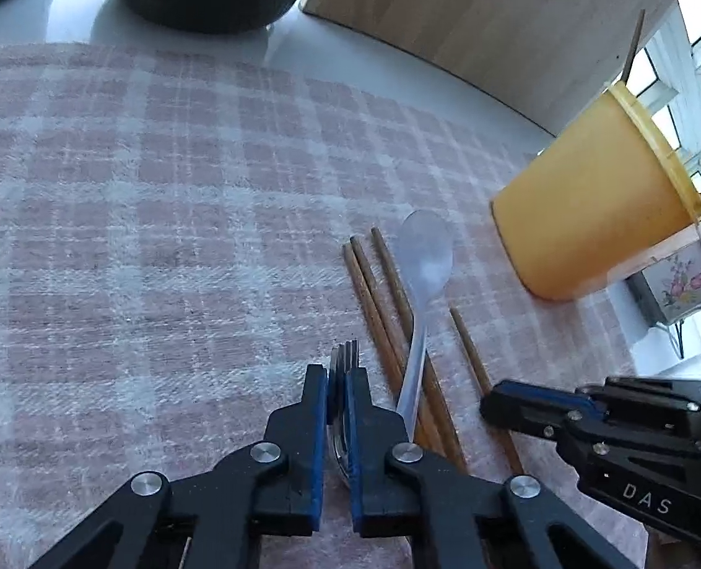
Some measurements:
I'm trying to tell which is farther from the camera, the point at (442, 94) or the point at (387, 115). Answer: point at (442, 94)
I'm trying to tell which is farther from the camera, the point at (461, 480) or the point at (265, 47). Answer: point at (265, 47)
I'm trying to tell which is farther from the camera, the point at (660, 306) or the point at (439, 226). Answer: point at (660, 306)
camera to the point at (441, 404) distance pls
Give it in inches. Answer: 6.3
